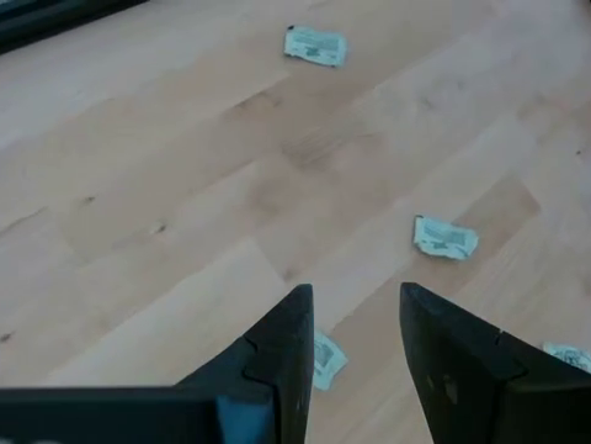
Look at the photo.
How far is the sachet seen at [324, 358] from me, looking through this camera in centimetres?
=> 28.1 centimetres
How far is point [212, 275] from me, looking through this camera in centimetres?
=> 28.1 centimetres
How far is point [139, 322] from me, looking through this camera in centimetres?
=> 26.2 centimetres
How far is point [180, 373] from me, looking through this camera in centimetres?
=> 26.0 centimetres
How far is point [317, 62] from me, looking through this camera in centimetres?
=> 35.2 centimetres
How far is point [415, 72] from me, looking through this camera in centimetres?
=> 37.9 centimetres
